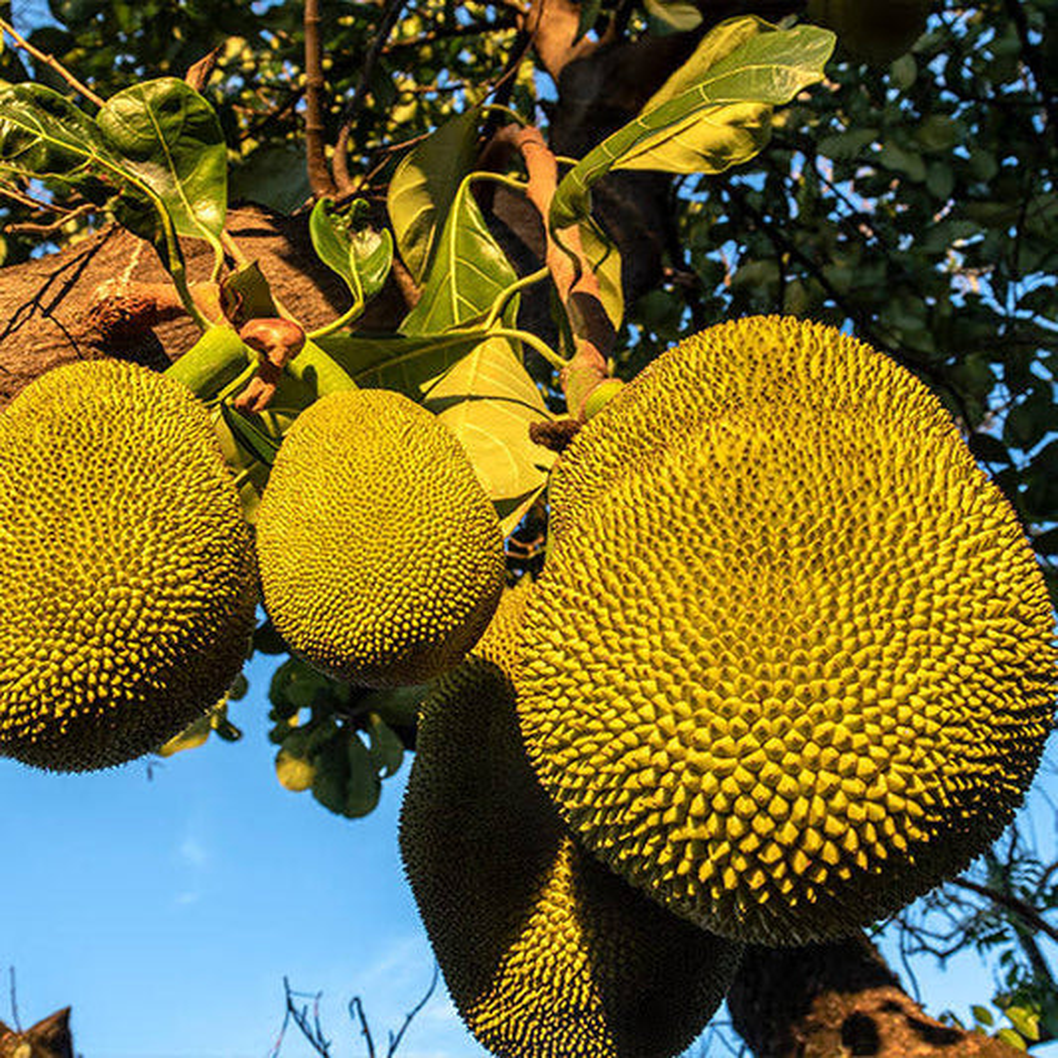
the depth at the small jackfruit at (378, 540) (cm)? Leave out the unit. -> 86.1
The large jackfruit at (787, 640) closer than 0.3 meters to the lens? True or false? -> false
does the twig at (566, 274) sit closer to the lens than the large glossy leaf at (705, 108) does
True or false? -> false
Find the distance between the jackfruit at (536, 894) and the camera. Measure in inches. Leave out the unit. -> 38.4
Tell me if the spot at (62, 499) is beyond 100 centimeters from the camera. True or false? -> false
